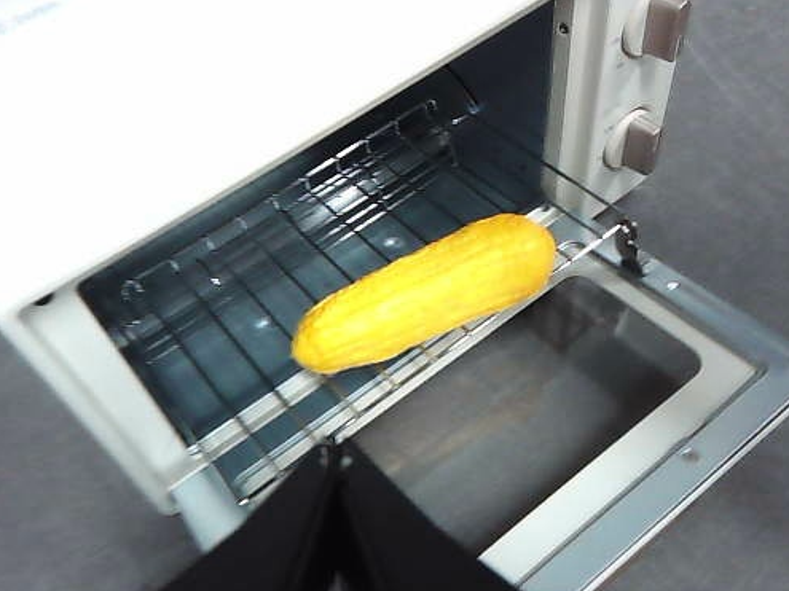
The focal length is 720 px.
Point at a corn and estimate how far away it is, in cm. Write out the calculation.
Location: (491, 263)
Opposite edges: (291, 352), (552, 237)
Apparent size = √((552 - 291)² + (352 - 237)²) = 285 px
Actual size ≈ 13.3 cm
Distance = focal length × actual size / apparent size = 720 × 13.3 / 285 = 33.6 cm
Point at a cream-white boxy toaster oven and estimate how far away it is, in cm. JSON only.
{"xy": [176, 147], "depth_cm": 27.9}
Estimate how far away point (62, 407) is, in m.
0.466
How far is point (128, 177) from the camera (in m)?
0.273
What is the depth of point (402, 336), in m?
0.331
